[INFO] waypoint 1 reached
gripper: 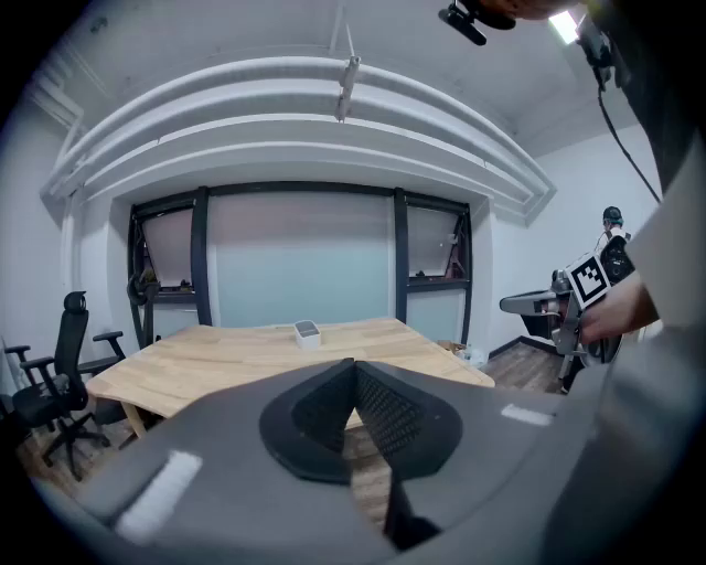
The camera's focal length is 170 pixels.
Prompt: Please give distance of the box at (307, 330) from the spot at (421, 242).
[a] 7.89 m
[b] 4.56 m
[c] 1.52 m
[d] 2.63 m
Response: [c] 1.52 m

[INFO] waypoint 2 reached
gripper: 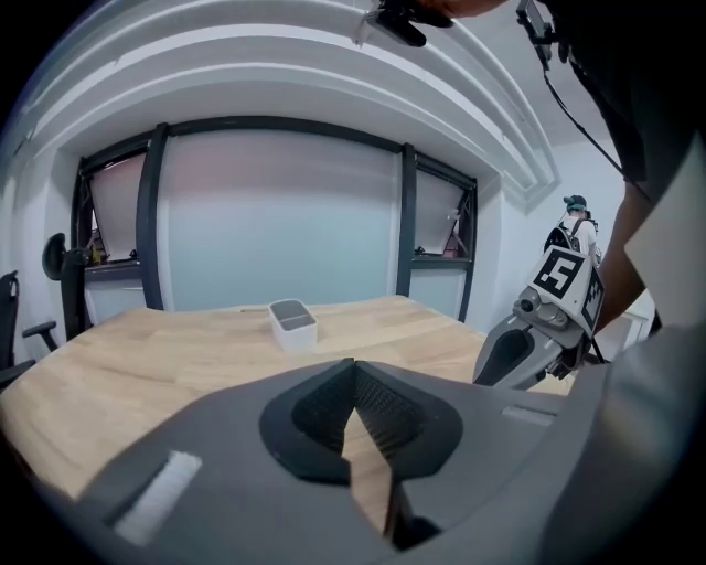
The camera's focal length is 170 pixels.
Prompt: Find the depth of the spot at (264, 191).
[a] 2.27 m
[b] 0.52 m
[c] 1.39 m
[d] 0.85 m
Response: [d] 0.85 m

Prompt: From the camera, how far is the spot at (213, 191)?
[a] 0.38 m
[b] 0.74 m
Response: [b] 0.74 m

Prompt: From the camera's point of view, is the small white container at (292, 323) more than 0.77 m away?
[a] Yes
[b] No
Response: [b] No

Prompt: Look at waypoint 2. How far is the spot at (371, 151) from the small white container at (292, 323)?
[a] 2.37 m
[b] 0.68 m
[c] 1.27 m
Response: [c] 1.27 m

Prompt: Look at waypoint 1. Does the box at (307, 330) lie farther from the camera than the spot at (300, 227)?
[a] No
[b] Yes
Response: [a] No

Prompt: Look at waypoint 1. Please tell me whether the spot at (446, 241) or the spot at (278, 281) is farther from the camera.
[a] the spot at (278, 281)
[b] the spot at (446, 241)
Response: [b] the spot at (446, 241)

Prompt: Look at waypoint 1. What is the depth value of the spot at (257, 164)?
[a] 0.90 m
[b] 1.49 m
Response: [a] 0.90 m

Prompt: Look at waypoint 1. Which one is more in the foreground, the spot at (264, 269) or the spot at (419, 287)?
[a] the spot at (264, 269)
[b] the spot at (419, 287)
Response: [a] the spot at (264, 269)

